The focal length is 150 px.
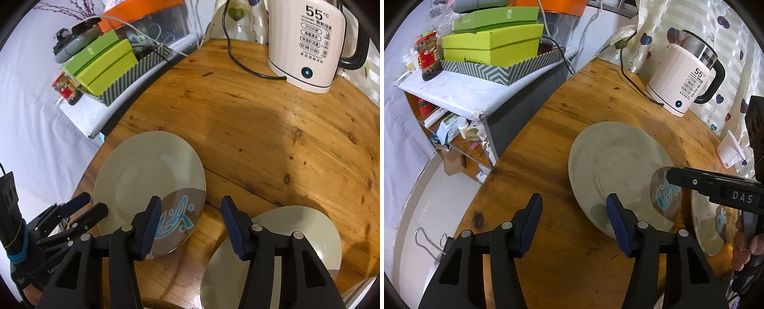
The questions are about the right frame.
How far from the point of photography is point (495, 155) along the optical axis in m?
0.31

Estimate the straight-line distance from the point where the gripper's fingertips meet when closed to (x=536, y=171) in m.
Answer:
0.04

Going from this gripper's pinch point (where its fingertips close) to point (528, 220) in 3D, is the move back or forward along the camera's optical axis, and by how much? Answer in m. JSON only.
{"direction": "back", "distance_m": 0.050}

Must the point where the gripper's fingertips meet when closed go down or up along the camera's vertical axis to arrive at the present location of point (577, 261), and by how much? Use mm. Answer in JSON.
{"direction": "down", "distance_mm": 54}

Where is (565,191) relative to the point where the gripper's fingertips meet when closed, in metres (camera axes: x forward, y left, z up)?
(0.007, 0.007, 0.004)

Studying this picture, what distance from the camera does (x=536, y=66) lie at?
252mm

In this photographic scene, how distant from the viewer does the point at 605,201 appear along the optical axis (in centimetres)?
12.6

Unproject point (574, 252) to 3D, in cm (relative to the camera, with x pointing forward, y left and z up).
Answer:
(10.9, -0.1, -8.1)

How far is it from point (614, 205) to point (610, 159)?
2.86 inches

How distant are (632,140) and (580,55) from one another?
1.545 ft

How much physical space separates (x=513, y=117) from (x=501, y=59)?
13.0 centimetres

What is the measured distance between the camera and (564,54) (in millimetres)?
367

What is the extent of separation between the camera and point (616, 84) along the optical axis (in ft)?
0.99

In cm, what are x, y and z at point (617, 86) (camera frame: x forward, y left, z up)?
(29.9, -10.5, 17.1)

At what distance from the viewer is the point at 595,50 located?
1.406ft

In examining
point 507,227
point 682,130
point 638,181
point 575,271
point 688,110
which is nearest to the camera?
point 507,227

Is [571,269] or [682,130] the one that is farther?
[682,130]

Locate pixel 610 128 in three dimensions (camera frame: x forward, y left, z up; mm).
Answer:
(175, -47, 38)

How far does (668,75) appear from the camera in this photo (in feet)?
0.86

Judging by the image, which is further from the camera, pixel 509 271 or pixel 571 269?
pixel 571 269

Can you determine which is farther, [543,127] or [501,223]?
[543,127]

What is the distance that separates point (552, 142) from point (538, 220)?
3.65 inches

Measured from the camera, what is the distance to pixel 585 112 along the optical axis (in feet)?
0.69

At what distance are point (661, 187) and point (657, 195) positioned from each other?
1.4 cm

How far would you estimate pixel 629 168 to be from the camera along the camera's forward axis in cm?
15.8

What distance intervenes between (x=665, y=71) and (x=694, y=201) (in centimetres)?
31.4

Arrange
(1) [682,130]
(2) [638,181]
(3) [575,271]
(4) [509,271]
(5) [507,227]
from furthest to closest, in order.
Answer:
(1) [682,130] → (2) [638,181] → (3) [575,271] → (5) [507,227] → (4) [509,271]
